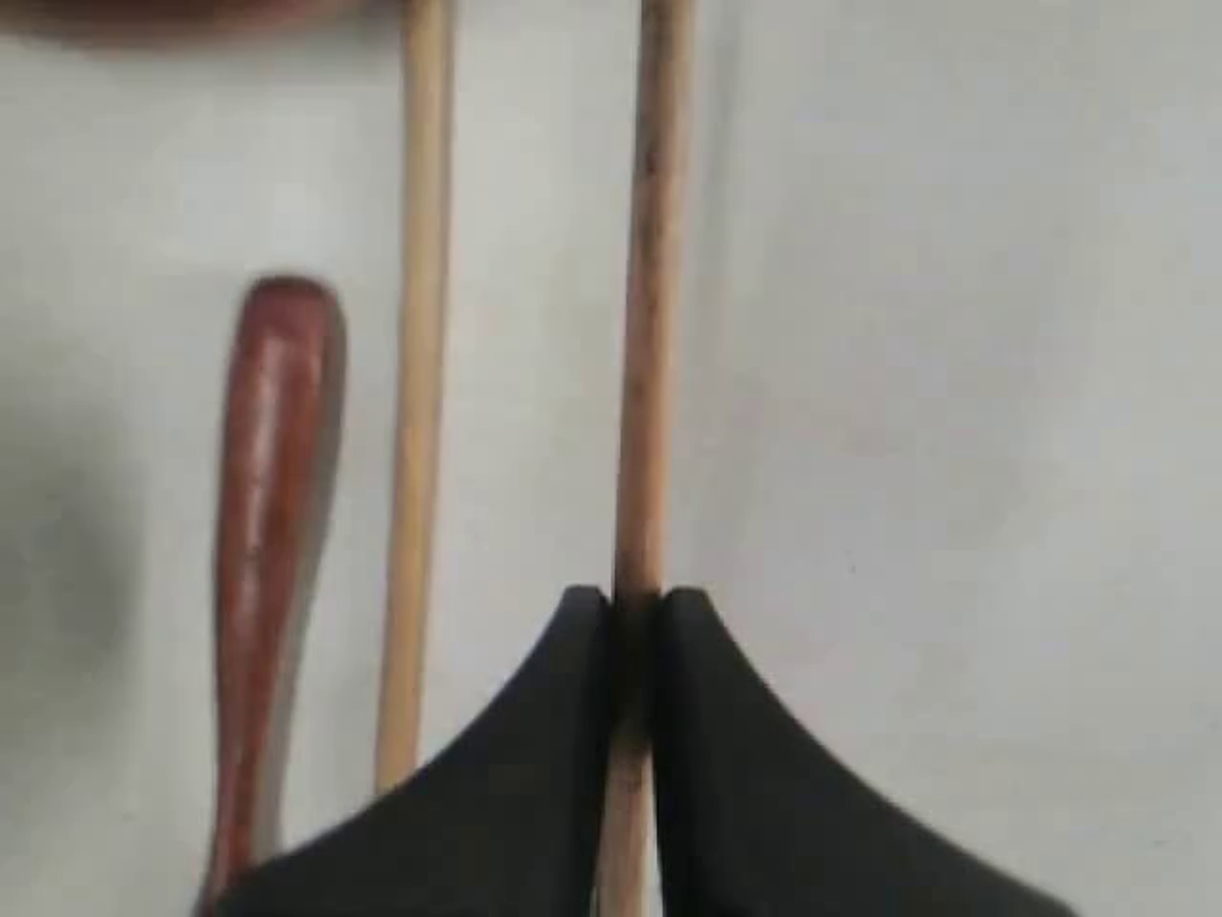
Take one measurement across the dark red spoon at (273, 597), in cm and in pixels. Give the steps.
Real size ≈ 1.7 cm
Endpoints: (214, 593), (309, 600)
Size in pixels = √((309 - 214)² + (600 - 593)²) = 95 px
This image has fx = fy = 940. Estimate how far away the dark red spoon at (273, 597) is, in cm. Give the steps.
Depth = focal length × real size / size in pixels = 940 × 1.7 / 95 = 16.8 cm
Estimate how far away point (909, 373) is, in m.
0.16
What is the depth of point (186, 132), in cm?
15.0
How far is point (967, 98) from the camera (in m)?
0.15
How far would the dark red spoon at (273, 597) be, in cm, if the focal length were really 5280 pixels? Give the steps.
Depth = focal length × real size / size in pixels = 5280 × 1.7 / 95 = 94.5 cm
